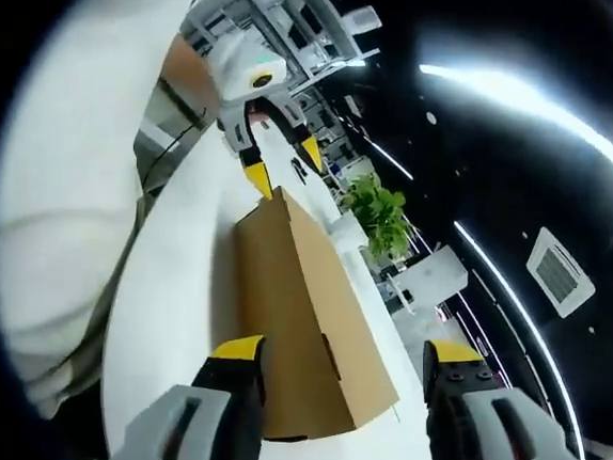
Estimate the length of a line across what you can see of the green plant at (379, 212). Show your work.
Real size ≈ 36.1 cm
Edges: (357, 178), (405, 250)
Size in the image = sqrt((405 - 357)^2 + (250 - 178)^2) = 87 px
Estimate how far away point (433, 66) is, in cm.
194.8
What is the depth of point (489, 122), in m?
1.839
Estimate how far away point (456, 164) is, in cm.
307.5
